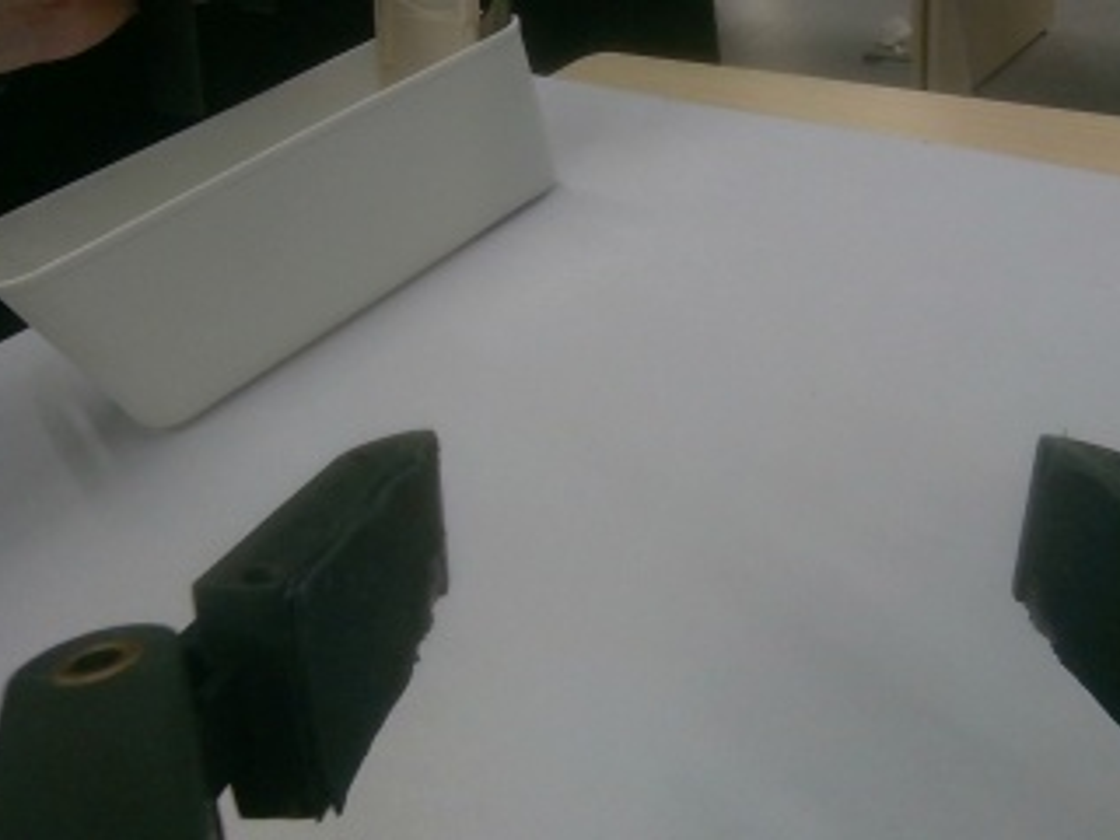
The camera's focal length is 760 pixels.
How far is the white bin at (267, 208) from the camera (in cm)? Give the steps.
Physical size ≈ 26.0 cm
Opposite edges: (52, 342), (527, 72)
Size in the image = √((527 - 52)² + (342 - 72)²) = 546 px
Depth = focal length × physical size / size in the image = 760 × 26.0 / 546 = 36.2 cm
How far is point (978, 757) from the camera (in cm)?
18.9
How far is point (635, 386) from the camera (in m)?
0.32
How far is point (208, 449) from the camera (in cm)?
35.1
